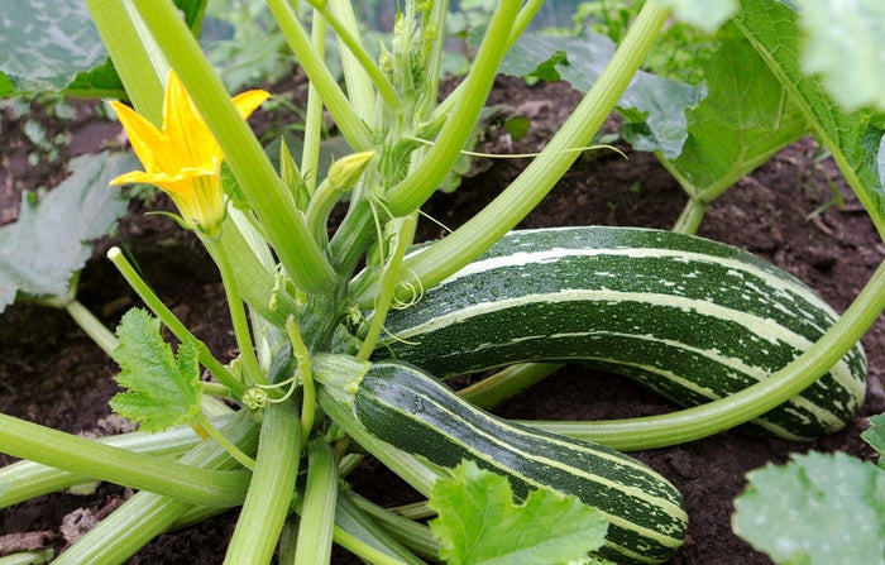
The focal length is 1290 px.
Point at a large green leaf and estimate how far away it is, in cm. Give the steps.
Position in the image: (636, 101)
Opposite edges: (520, 38), (684, 124)
Span in the image = sqrt((684 - 520)^2 + (124 - 38)^2) = 185 px
Physical span ≈ 14.0 cm
Distance from the camera = focal length * physical span / span in the image = 1290 * 14.0 / 185 = 97.6 cm
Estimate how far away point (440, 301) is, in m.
0.888
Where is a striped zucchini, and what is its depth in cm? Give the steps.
Position in the image: (634, 317)
Opposite edges: (391, 314), (861, 348)
Span in the image = sqrt((861 - 391)^2 + (348 - 314)^2) = 471 px
Physical span ≈ 33.3 cm
Distance from the camera = focal length * physical span / span in the image = 1290 * 33.3 / 471 = 91.2 cm
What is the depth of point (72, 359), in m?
1.049
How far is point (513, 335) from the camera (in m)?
0.894
